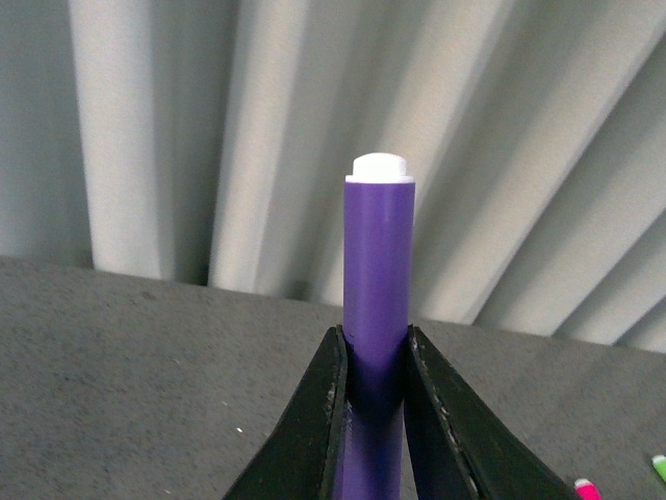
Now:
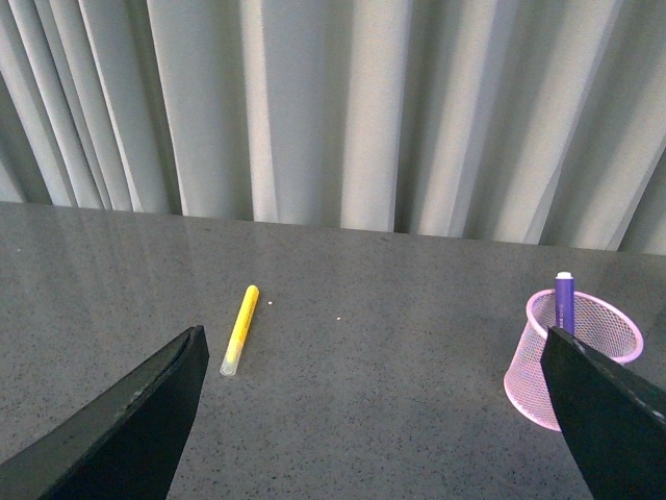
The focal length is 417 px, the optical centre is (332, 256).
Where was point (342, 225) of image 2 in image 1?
[92, 260]
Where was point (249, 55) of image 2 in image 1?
out of view
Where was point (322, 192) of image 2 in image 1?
[54, 206]
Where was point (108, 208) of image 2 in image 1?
out of view
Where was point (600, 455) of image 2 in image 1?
on the gripper
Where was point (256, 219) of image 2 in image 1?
out of view
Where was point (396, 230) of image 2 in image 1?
[181, 276]
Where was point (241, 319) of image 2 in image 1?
out of view
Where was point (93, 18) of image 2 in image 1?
out of view
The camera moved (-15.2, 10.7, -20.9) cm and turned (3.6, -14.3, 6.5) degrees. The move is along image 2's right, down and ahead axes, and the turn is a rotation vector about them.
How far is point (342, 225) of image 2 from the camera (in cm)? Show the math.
In image 1: (92, 260)
Lens distortion: small
With the camera's turn undone = (92, 260) rotated by (-3.6, 14.3, -6.5) degrees = (218, 304)
Disparity in x = 218 - 342 = -124 px
Pixels from centre = 218 - 332 = -114 px
Depth = (focal length * move right - pixels from centre * move ahead) / disparity = (417 * (-15.2) - (-114) * (-20.9)) / (-124) = (-6338.4 - 2382.6) / (-124) = -8721 / (-124) = 70.3 cm
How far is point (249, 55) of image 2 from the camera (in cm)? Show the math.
In image 1: out of view, so can't triangulate
Depth ~ 54.8 cm
